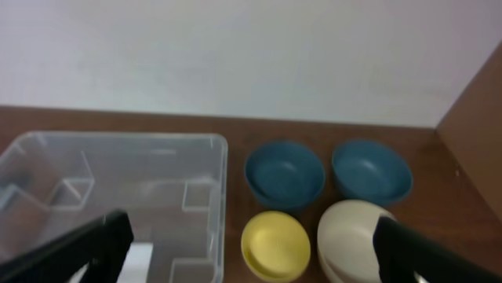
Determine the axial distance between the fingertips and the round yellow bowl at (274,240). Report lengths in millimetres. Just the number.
294
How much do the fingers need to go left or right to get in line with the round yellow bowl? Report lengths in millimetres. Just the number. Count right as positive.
+48
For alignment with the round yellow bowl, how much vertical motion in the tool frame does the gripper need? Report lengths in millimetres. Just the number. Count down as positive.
+307
